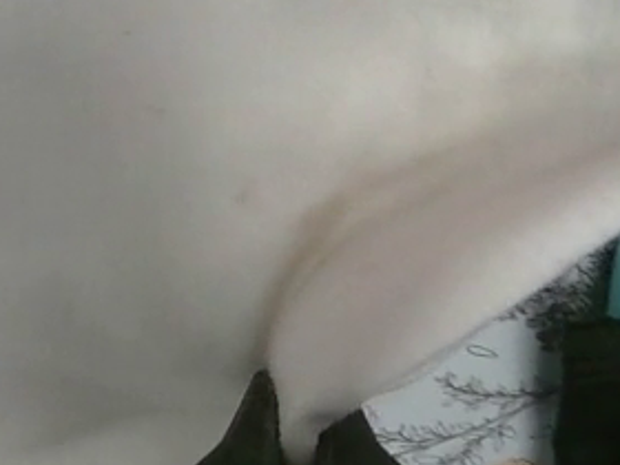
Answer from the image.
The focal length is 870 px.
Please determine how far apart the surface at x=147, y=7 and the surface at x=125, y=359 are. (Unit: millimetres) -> 69 mm
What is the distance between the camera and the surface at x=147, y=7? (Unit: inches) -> 5.8 in
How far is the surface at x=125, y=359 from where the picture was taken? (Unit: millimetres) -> 174 mm
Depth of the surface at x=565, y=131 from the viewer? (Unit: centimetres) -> 14.7 cm
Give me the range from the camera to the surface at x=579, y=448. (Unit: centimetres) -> 20.3 cm
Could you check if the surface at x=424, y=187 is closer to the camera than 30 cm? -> yep
